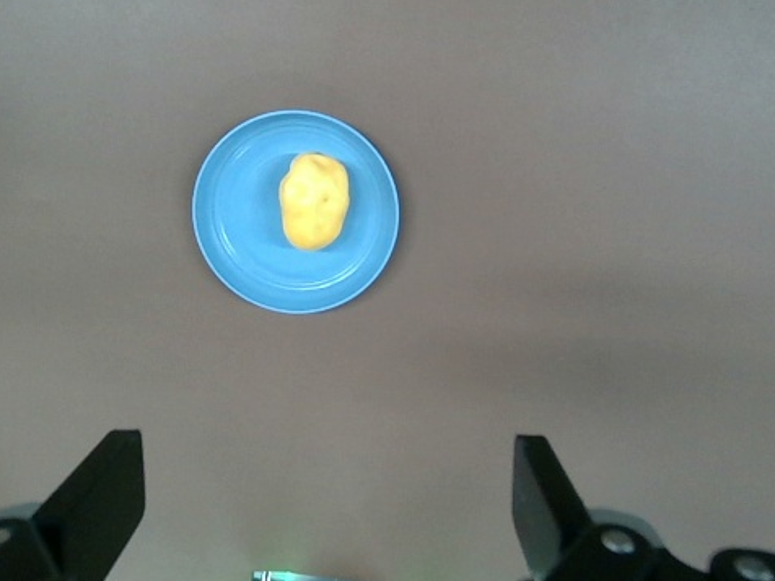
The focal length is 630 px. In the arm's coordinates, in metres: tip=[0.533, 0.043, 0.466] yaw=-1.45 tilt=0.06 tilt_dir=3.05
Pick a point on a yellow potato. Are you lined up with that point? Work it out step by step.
Yellow potato: at (315, 187)
Going straight down, the gripper lands at: (365, 198)
Gap right in the picture ≈ -0.044 m
Gap up in the picture ≈ 0.017 m
Picture right, in the arm's axes = (cos(yaw), sin(yaw)) = (cos(-1.45), sin(-1.45)) = (0.121, -0.993)
Picture up, in the arm's axes = (-sin(yaw), cos(yaw)) = (0.993, 0.121)
Move = gap right × picture right + gap up × picture up = -0.044 × (0.121, -0.993) + 0.017 × (0.993, 0.121) = (0.012, 0.046) m
Goal = tip + move = (0.533, 0.043) + (0.012, 0.046) = (0.545, 0.089) m
Distance to move = √(0.012² + 0.046²) = 0.048 m
Lined up (within 0.02 m)? 0.048 ≥ 0.02, so no
